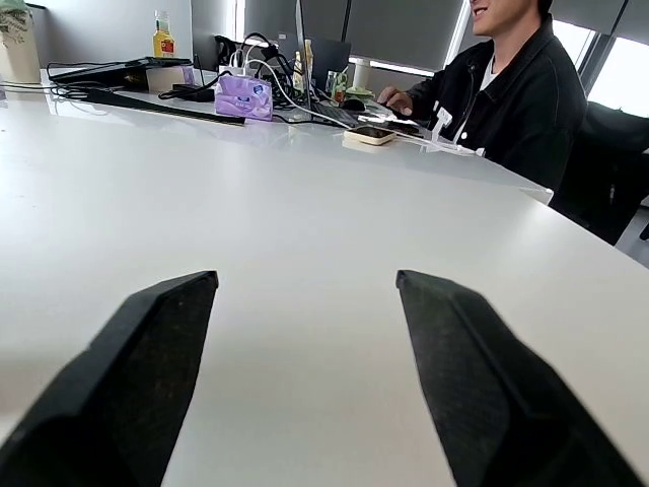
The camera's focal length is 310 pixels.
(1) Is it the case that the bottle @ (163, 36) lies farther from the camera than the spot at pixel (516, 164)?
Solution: yes
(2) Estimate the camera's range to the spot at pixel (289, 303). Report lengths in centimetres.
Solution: Around 16.5 centimetres.
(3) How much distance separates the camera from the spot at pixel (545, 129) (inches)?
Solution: Somewhere near 27.2 inches.
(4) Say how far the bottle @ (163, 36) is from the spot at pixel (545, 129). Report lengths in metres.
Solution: Looks like 1.053 metres.
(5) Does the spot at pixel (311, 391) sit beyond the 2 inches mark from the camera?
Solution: yes
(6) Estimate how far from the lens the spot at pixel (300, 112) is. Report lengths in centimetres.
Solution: It's about 79.6 centimetres away.
